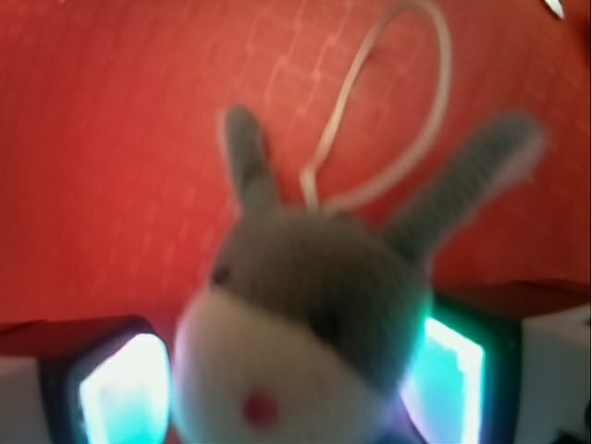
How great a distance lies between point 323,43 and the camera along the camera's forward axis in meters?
0.074

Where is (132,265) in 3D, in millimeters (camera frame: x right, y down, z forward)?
(-43, 11, 88)

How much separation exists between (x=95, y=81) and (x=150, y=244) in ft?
0.158

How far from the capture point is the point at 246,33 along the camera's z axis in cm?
7.6

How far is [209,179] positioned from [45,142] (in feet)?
0.171

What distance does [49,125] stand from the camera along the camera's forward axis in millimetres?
84

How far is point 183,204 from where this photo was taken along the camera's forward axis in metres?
0.084

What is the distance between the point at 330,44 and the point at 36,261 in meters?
0.107

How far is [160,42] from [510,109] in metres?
0.092

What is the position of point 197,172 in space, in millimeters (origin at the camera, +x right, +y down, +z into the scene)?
(-23, -15, 82)

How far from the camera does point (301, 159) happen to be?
3.10 inches

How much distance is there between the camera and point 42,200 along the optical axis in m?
0.088

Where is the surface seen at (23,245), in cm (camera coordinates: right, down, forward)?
(-8.2, 0.6, 9.1)

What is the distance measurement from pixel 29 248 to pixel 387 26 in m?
0.121

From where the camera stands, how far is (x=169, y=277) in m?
0.087

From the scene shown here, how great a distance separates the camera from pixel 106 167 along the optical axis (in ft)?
0.277

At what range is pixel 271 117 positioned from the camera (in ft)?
0.257
